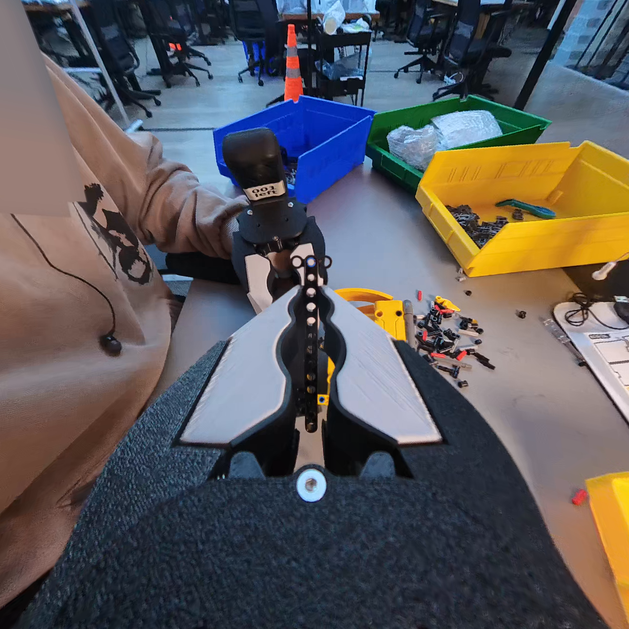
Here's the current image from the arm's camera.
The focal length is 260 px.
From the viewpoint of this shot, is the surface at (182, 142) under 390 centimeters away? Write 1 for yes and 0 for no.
1

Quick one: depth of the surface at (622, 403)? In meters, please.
Estimated at 0.278 meters.

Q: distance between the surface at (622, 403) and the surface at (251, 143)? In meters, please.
About 0.443 meters, straight-line.

